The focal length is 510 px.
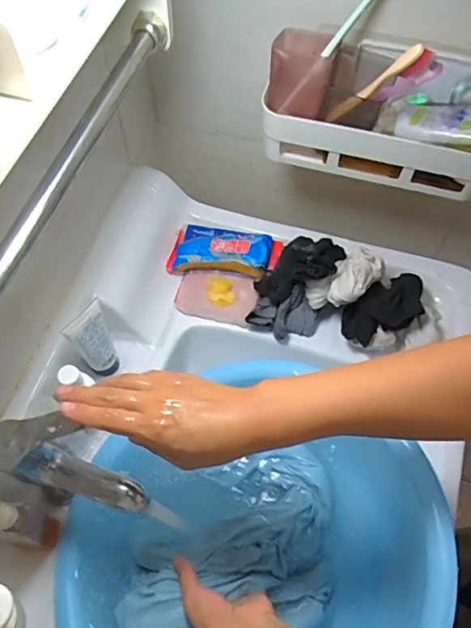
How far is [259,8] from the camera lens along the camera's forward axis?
1.909 ft

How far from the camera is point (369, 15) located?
55.0 cm

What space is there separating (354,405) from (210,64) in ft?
1.574

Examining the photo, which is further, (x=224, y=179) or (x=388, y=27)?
(x=224, y=179)

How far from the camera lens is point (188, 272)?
27.06 inches

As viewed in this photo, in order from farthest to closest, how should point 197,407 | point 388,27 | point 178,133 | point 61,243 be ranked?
point 178,133
point 61,243
point 388,27
point 197,407

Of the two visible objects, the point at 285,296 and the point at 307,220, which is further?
the point at 307,220

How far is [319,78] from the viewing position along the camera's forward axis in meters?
0.515

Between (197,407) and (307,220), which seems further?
(307,220)

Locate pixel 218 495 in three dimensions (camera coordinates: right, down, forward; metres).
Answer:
(-0.019, 0.198, 0.541)

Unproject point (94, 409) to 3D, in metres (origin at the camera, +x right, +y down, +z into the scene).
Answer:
(-0.114, 0.077, 0.401)

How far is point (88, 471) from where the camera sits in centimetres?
45.7

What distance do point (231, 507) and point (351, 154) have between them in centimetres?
39.8

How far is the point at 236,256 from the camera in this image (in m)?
0.665

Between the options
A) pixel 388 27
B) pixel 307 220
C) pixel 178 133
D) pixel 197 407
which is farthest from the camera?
pixel 307 220

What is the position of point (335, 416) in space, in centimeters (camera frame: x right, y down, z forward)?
(7.3, 7.6, 37.3)

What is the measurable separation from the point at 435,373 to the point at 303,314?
0.298 meters

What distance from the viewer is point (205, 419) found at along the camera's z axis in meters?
0.388

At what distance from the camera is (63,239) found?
2.069 ft

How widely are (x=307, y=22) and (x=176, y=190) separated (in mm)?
252

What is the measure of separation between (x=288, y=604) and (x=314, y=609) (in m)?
0.025

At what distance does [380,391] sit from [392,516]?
21.8 cm

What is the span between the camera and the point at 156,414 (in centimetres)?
39.2
